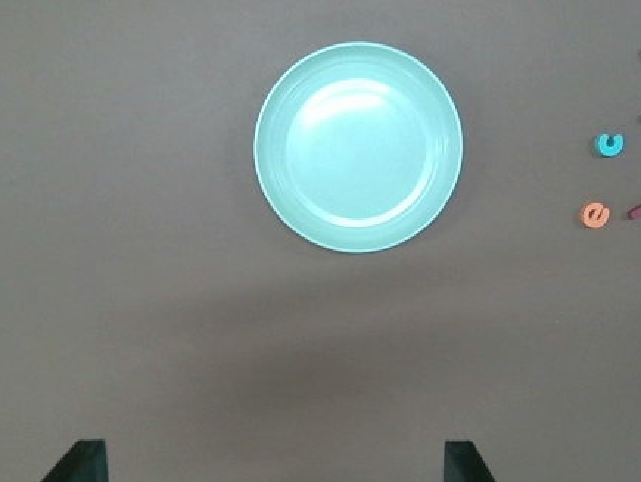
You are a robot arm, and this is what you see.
**What's the range from the camera to the spot at (504,344) in centimetres?**
It's about 59.6 cm away.

**Compute the depth of the spot at (93,280) in camera coordinates. I need it in centimetres.**
It's roughly 57.8 cm from the lens.

**I'd like the distance from the camera to the spot at (414,432). I need it in centimetres.**
The depth is 60.8 cm.

